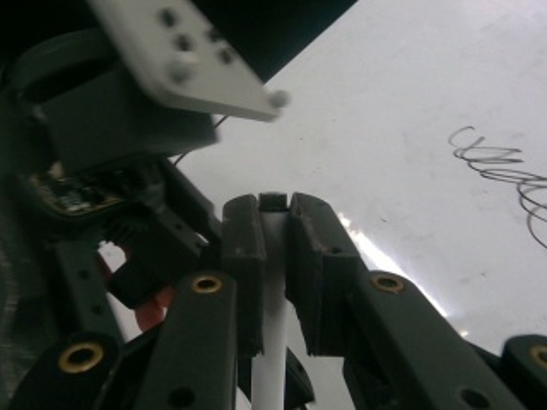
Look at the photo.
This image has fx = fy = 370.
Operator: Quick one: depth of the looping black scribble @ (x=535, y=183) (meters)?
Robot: 0.211 meters.
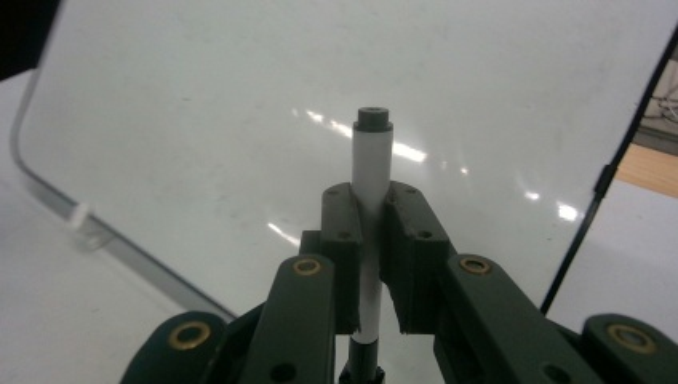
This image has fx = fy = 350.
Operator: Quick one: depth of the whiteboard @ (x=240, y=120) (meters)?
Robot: 0.211 meters.
